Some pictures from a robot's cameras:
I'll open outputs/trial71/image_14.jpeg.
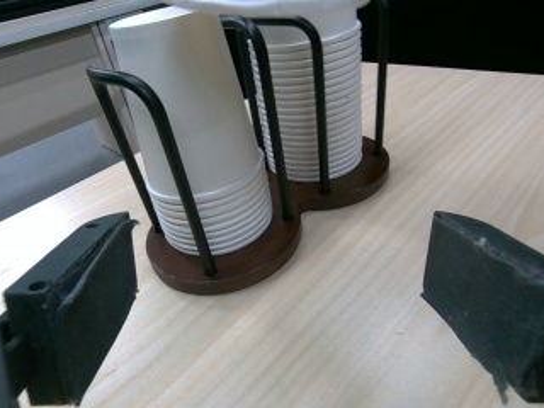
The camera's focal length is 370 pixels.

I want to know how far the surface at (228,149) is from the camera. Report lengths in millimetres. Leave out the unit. 195
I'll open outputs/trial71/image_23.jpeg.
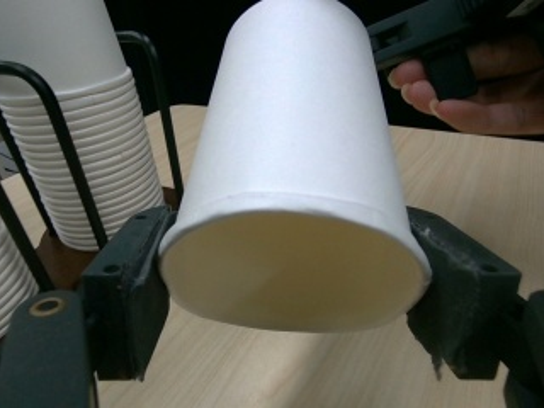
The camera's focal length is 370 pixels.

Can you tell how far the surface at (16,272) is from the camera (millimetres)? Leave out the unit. 177
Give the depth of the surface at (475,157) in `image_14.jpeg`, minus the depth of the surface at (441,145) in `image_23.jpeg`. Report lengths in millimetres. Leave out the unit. -64
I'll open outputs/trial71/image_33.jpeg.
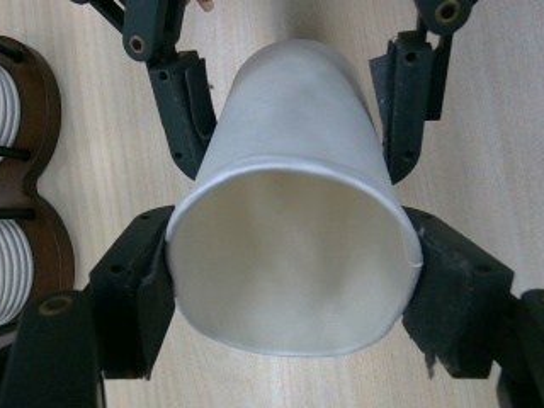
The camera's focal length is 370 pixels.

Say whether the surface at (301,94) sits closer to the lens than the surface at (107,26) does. yep
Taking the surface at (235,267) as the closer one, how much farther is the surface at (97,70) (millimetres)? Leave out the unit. 136
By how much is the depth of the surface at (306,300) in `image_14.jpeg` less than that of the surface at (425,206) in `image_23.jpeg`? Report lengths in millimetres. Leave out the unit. 69
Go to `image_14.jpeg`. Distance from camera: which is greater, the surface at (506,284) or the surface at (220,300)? surface at (220,300)
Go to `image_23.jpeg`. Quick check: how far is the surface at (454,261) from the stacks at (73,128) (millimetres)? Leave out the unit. 188
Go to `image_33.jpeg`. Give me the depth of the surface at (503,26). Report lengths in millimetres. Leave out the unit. 167
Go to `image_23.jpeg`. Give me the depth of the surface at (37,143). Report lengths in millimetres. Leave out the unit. 189
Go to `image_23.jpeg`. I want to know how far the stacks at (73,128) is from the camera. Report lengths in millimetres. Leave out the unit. 187
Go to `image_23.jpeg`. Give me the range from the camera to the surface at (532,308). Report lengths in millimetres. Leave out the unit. 58
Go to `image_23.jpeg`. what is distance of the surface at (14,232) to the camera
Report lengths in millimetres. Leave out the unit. 164
